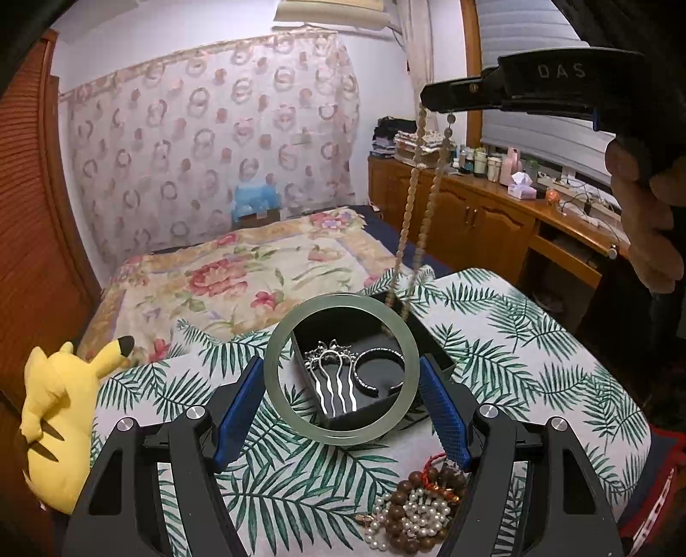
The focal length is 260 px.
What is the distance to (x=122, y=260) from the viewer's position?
1569 millimetres

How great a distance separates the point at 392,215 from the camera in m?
2.042

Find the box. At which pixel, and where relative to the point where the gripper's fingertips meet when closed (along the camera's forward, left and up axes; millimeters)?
[365,377], offset (147, -25, -59)

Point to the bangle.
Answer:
(342, 371)

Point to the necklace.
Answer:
(408,206)

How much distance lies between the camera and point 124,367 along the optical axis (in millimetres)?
536

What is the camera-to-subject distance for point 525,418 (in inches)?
8.49

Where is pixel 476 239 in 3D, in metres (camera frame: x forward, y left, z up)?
(1.331, -0.755, 0.292)

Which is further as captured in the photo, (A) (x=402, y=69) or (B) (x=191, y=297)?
(A) (x=402, y=69)

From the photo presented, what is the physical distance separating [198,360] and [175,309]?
0.681 m

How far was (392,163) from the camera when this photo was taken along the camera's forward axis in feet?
5.953

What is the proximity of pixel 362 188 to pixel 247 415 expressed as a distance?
2.334m

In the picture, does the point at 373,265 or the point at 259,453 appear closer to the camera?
the point at 259,453

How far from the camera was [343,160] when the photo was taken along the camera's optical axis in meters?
1.957

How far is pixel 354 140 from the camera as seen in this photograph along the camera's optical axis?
6.360 feet

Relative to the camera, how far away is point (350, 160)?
2.036 m

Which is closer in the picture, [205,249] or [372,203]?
[205,249]

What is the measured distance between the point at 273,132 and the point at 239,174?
40.3 centimetres

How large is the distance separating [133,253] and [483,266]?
247.3 cm

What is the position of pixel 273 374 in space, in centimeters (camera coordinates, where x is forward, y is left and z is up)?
(11.0, 3.1, -3.7)
